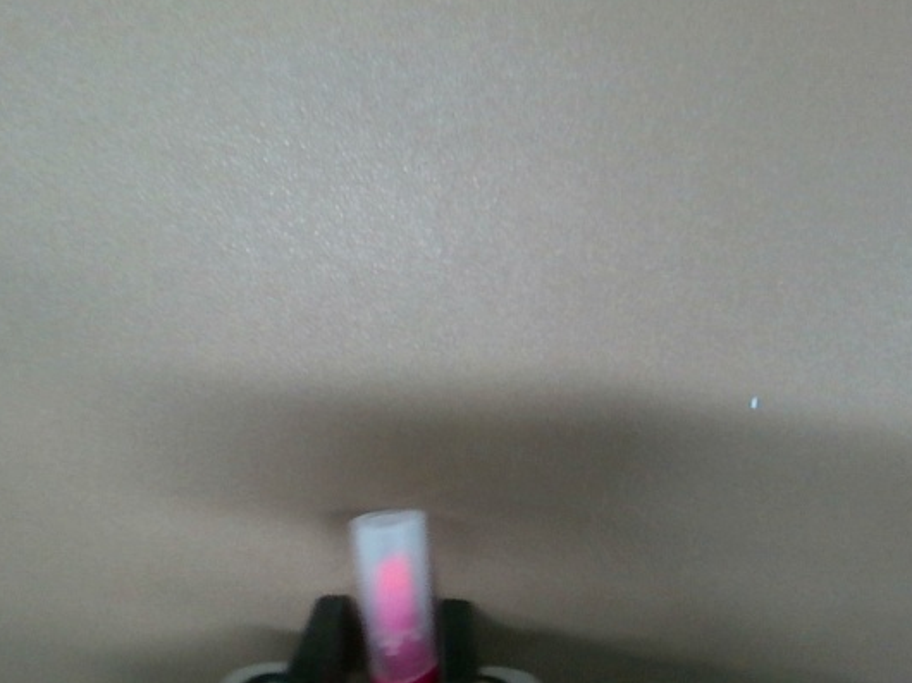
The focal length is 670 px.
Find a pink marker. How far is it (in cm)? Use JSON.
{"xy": [388, 539], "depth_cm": 13.6}
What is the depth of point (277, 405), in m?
0.149
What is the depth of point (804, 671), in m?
0.152
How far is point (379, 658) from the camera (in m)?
0.138
